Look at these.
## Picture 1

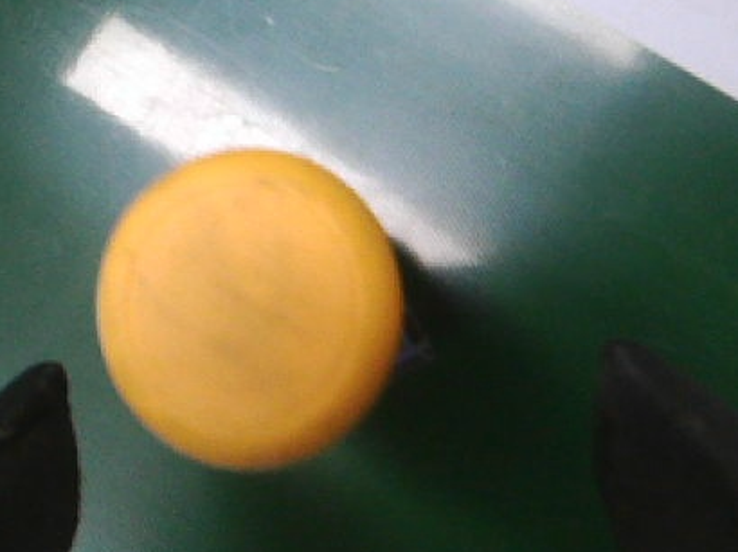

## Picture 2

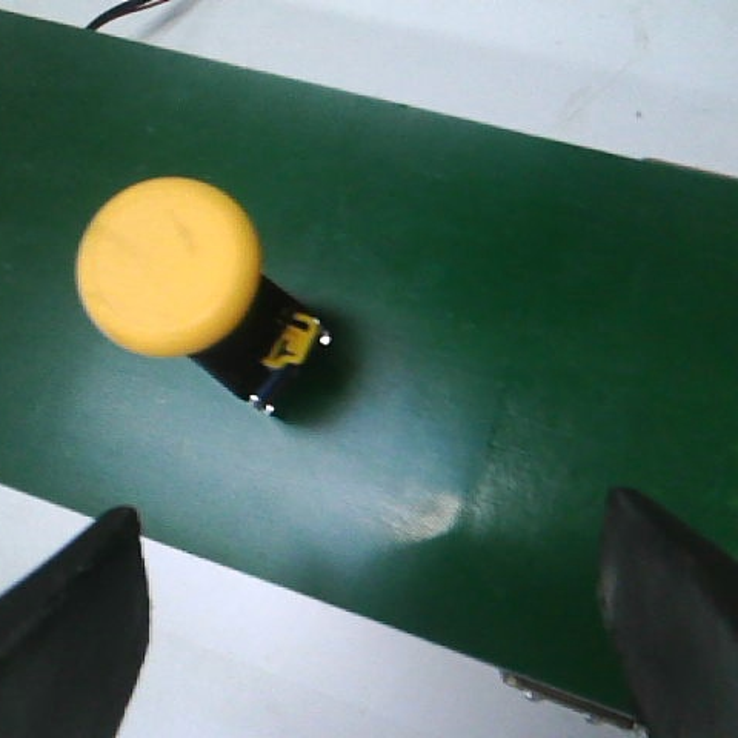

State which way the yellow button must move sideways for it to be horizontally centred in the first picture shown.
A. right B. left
A
